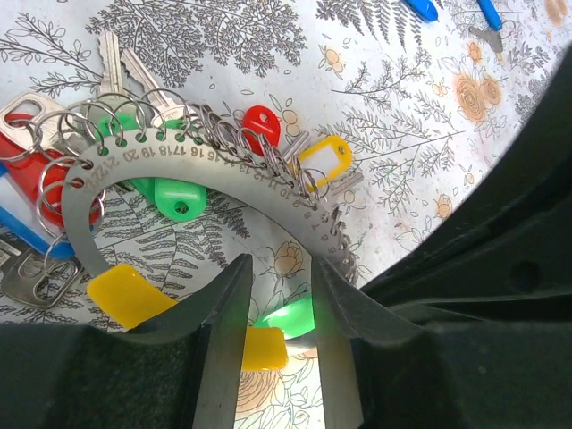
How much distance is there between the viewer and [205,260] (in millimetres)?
158

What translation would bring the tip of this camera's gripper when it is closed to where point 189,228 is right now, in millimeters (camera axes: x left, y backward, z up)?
(41, -8, 14)

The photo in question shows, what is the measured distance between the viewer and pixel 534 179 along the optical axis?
0.289 feet

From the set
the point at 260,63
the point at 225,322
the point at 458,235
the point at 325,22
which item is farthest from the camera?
the point at 325,22

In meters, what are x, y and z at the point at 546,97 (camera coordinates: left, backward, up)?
(-0.064, -0.085, 0.030)

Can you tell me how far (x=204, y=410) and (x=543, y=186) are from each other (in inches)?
3.71

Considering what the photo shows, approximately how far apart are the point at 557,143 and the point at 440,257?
4.9 cm

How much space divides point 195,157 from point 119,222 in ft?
0.147

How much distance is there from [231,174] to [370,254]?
0.365 ft

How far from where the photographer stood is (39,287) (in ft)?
0.410

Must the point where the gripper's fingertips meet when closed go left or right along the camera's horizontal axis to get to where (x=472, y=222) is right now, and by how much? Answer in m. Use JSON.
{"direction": "right", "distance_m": 0.061}

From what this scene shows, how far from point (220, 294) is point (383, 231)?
0.144 m

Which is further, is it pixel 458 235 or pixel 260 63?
pixel 260 63

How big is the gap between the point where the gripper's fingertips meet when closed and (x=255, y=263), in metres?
0.025

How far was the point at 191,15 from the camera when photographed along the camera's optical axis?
17.8cm

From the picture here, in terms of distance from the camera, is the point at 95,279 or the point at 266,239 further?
the point at 266,239

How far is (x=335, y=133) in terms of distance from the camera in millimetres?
213

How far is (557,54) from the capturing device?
42.5 cm

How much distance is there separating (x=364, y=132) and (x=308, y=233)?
0.353 feet

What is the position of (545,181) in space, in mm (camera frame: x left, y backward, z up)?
(-64, -85, 9)

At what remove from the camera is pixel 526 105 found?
1.167 ft

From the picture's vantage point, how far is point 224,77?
0.181 meters

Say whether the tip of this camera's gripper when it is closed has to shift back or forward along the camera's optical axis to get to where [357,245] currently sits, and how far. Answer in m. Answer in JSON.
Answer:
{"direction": "forward", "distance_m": 0.056}

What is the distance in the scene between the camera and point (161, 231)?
0.495 ft

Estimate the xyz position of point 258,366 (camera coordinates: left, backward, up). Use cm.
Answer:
(1.1, -13.3, -5.7)

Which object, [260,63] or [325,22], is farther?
[325,22]

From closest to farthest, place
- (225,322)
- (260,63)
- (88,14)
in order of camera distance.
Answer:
(225,322), (88,14), (260,63)
